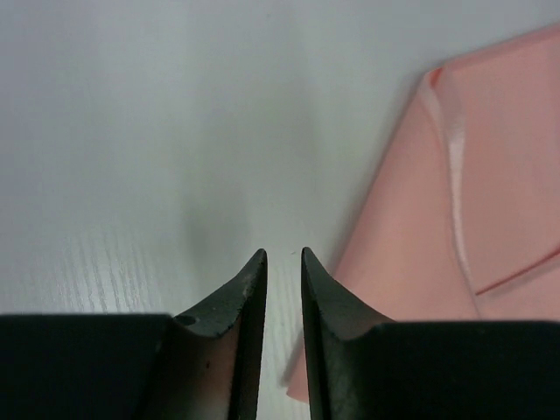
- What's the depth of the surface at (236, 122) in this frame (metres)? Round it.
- 0.19 metres
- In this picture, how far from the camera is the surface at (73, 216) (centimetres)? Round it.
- 17 centimetres
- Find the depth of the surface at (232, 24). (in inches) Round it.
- 8 inches
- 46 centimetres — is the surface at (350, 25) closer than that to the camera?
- yep
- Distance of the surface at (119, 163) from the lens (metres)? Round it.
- 0.18 metres
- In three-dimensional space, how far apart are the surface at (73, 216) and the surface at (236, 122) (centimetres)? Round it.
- 10 centimetres
